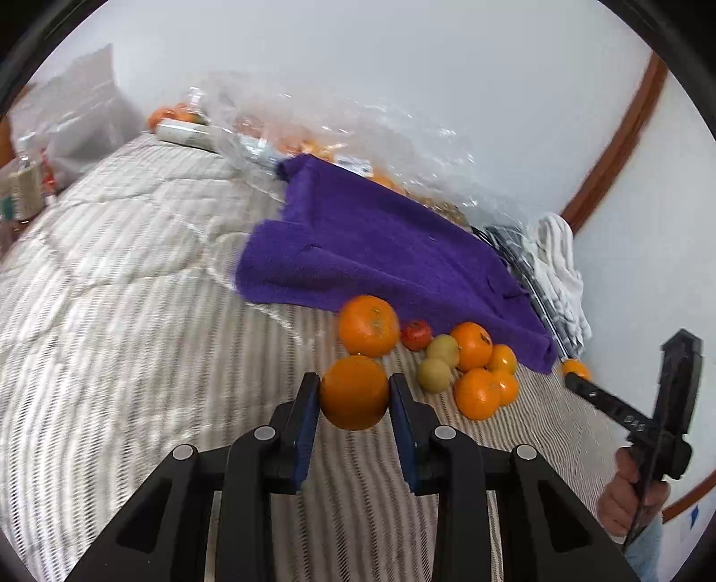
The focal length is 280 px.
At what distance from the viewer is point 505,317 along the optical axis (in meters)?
0.331

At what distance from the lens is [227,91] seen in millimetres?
245

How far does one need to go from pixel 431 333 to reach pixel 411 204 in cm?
22.6

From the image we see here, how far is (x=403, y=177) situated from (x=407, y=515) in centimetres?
43.5

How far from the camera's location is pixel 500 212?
51.0cm

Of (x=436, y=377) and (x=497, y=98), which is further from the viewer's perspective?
(x=497, y=98)

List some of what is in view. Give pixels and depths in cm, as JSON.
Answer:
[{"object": "orange", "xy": [355, 392], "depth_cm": 10.3}, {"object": "striped bed", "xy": [134, 314], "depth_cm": 11.7}]

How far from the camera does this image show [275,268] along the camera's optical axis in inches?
6.10

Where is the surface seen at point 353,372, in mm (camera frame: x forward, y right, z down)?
(107, 0, 24)

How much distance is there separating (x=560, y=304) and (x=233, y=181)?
542 millimetres

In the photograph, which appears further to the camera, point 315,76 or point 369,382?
point 315,76

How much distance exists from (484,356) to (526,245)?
1.390 feet

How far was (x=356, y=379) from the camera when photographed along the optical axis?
0.345ft

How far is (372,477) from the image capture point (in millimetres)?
125

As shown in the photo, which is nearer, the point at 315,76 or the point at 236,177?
the point at 236,177

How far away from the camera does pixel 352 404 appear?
0.334ft

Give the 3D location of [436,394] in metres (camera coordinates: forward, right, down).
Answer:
(0.188, 0.061, 0.061)

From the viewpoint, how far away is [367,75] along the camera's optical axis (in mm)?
333
